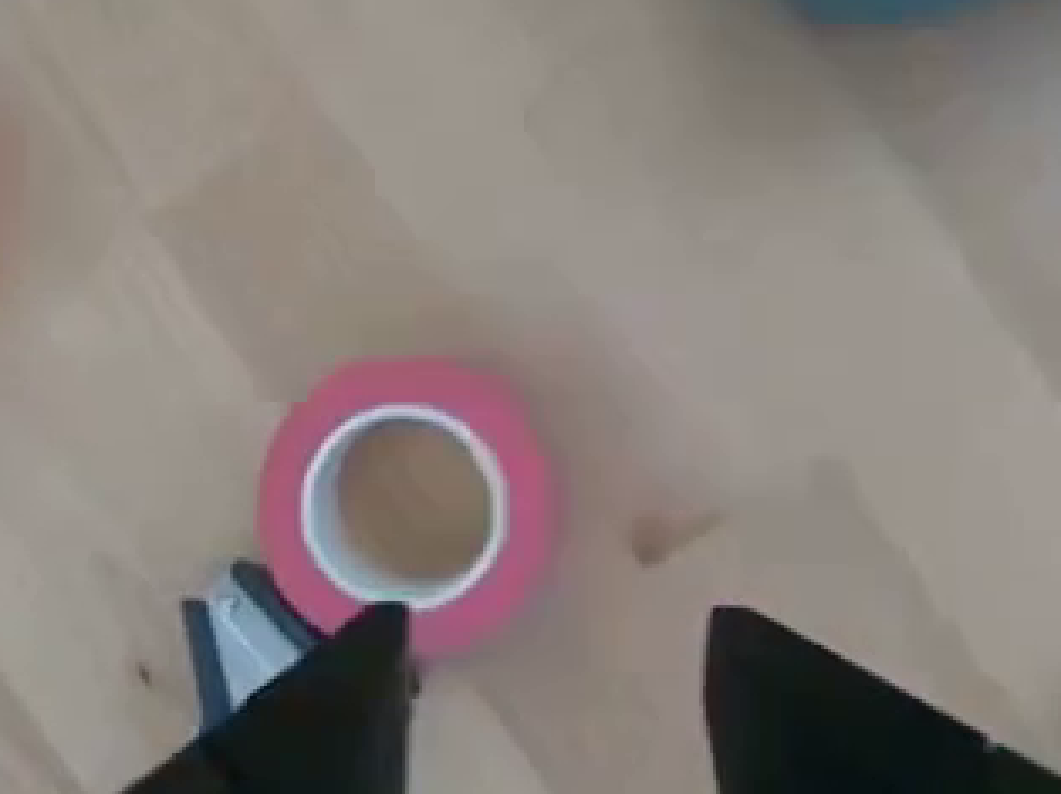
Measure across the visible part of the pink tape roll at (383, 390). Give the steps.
Physical size ≈ 6.1 cm
Edges: (261, 506), (555, 506)
Size in the image = 555 - 261 = 294 px
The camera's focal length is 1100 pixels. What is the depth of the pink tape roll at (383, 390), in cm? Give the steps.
Distance = focal length * physical size / size in the image = 1100 * 6.1 / 294 = 22.8 cm
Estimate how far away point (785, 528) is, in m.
0.242
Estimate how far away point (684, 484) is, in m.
0.244
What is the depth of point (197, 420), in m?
0.254
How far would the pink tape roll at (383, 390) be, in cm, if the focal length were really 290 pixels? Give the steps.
Distance = focal length * physical size / size in the image = 290 * 6.1 / 294 = 6.0 cm
